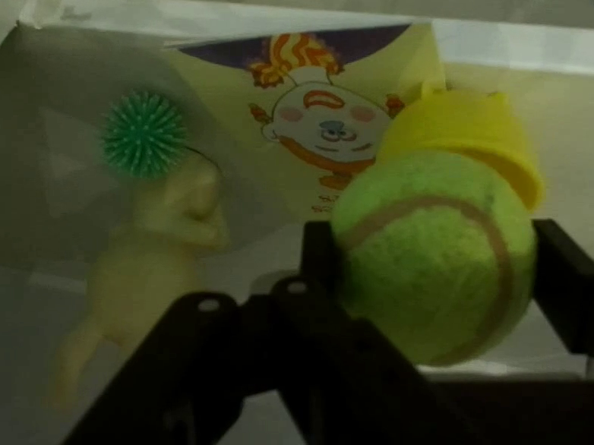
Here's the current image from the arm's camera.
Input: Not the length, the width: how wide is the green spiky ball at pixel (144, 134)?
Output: roughly 1.4 inches
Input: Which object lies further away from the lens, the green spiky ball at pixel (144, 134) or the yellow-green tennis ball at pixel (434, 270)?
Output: the green spiky ball
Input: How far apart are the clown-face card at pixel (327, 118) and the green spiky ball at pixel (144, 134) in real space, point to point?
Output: roughly 3.1 inches
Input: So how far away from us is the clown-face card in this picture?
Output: roughly 9.0 inches
